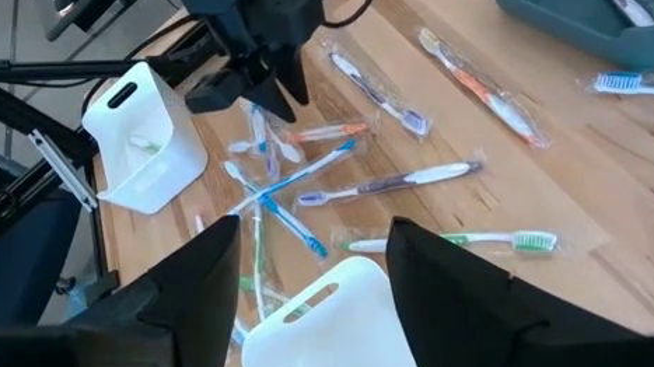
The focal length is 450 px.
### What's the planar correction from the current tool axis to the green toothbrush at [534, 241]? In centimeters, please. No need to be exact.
The sideways and vertical offset from the gripper's axis to the green toothbrush at [534, 241] is 20 cm right and 13 cm down.

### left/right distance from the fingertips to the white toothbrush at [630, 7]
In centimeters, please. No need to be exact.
Compared with the fingertips, the white toothbrush at [630, 7] sits off to the side by 30 cm right.

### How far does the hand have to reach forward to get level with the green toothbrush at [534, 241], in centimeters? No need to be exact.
Moving straight along its axis, the tool tip reaches the level of the green toothbrush at [534, 241] after 22 cm.

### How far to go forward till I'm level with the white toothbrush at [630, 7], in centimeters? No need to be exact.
Looking down the gripper's axis, the fingertips are behind the white toothbrush at [630, 7] by 32 cm.

